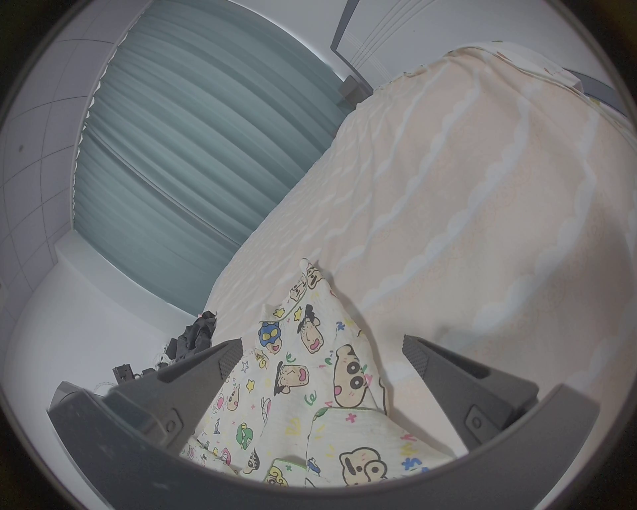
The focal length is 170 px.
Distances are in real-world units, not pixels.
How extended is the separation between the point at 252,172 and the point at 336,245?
1.35 meters

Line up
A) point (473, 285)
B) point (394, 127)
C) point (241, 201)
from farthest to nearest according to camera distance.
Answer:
point (241, 201), point (394, 127), point (473, 285)

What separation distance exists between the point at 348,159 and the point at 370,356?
0.41 meters

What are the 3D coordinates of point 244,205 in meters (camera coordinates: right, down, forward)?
(-0.672, -0.449, 1.457)

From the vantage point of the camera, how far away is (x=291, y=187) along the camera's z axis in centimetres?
141.6

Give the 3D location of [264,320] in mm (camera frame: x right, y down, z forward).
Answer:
(-89, 108, 269)

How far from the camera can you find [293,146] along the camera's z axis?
1228 mm

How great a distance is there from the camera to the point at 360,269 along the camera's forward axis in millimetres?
211

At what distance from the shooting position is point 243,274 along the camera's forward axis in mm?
727

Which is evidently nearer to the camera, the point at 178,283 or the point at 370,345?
the point at 370,345

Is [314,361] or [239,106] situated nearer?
[314,361]

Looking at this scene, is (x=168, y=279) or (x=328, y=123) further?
(x=168, y=279)

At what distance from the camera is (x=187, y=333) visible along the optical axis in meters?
0.60

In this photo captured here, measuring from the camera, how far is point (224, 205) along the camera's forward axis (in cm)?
142.5

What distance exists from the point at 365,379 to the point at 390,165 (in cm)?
26.1

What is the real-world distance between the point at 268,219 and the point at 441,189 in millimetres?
1013

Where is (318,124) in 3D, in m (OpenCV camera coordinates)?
(0.005, -1.018, 1.148)

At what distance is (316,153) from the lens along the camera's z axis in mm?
1277

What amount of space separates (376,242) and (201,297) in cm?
255.4

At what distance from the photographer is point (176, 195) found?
50.51 inches

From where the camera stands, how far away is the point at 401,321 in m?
0.14

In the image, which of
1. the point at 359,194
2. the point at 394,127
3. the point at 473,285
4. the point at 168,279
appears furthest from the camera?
the point at 168,279

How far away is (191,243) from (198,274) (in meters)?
0.45
